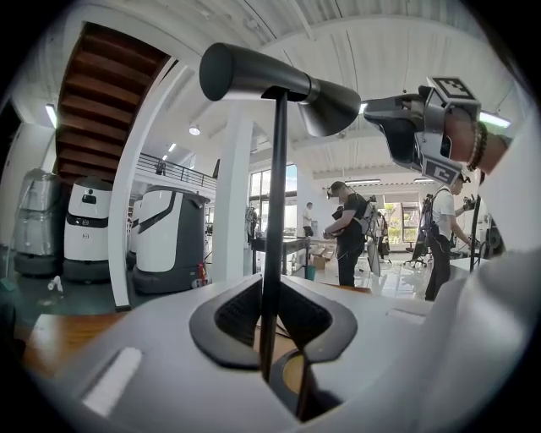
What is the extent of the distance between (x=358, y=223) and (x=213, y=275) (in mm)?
1548

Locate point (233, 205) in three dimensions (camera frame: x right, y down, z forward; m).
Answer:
(-0.326, -0.073, 1.112)

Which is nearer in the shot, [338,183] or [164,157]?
[338,183]

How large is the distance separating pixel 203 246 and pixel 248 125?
1450 mm

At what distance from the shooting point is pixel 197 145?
20.369ft

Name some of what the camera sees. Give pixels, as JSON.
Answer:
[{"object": "stem", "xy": [272, 211]}]

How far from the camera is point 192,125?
15.481 ft

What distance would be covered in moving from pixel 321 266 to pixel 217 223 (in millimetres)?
2940

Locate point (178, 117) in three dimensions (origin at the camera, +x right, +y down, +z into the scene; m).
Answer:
(-4.030, -4.244, 4.090)

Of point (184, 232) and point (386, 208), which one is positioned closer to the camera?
point (184, 232)

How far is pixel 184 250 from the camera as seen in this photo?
1.109 m

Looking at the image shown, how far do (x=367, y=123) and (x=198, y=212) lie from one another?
3116 mm

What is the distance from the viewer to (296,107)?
1.697 meters

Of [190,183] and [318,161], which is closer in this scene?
[318,161]

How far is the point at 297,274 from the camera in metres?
2.032

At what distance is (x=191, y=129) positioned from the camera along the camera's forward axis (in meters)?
4.633

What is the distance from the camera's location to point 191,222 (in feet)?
3.903

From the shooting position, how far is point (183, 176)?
6.037m
